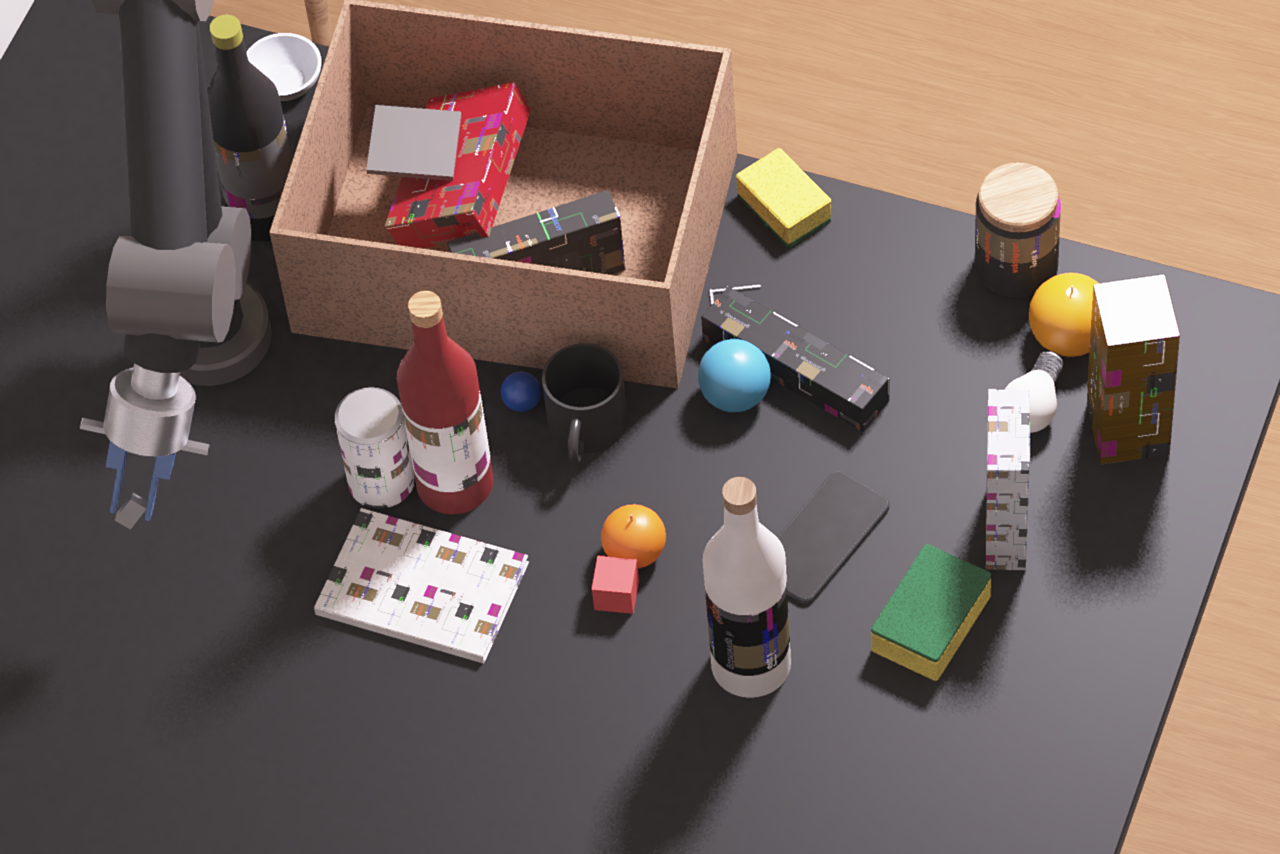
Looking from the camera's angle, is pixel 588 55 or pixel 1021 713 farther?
pixel 588 55

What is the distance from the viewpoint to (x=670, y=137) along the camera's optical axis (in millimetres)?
4360

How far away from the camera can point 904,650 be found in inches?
156.93

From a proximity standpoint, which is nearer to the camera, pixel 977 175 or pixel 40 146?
pixel 40 146

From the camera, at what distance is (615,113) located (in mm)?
4346

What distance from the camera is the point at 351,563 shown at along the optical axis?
4.098 metres

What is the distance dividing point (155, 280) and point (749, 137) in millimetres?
1683

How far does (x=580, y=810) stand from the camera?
3946 mm

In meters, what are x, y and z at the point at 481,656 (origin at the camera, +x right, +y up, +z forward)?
(-0.151, -0.219, 4.032)

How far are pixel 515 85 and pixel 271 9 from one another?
1.314 m

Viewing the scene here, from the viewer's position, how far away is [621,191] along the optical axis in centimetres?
434.4

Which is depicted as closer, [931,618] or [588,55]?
[931,618]

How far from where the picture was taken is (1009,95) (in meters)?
5.396

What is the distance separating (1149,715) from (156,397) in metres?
0.975

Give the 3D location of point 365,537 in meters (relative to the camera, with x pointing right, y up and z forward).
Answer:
(-0.267, -0.108, 4.114)

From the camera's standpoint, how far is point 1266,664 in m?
4.908

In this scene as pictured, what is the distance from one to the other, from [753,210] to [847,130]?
1083 millimetres
